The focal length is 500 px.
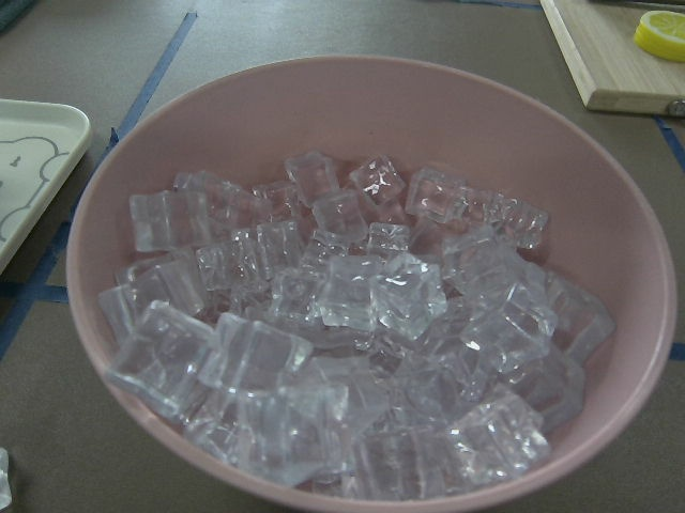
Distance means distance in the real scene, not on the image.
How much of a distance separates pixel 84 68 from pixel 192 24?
108mm

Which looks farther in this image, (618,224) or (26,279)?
(26,279)

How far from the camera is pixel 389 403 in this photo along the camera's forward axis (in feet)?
0.550

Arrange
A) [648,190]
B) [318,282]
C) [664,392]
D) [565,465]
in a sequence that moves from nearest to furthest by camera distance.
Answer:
[565,465], [318,282], [664,392], [648,190]

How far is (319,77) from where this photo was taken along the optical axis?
23.8 centimetres

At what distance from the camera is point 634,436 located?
225 millimetres

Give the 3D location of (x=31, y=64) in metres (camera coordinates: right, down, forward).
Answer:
(-0.250, -0.157, 0.397)

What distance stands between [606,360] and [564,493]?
2.89 inches

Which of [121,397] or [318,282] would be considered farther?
[318,282]

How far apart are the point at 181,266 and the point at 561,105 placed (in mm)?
336

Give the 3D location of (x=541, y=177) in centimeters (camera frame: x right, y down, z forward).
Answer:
(9.0, -3.7, 22.7)

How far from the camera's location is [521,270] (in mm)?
198

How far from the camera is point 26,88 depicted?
14.81 inches

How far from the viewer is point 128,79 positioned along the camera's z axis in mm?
389

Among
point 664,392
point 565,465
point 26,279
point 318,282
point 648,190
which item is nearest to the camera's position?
point 565,465

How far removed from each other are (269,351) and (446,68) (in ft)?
0.524

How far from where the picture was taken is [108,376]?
0.130 metres

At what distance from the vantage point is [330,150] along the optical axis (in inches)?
10.22

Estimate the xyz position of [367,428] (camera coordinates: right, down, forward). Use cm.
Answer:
(0.8, 5.2, 15.4)

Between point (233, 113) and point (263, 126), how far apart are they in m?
0.017

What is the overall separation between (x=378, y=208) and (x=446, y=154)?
0.045 meters

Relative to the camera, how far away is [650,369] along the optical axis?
0.144m

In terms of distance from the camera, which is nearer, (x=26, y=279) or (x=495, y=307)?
(x=495, y=307)
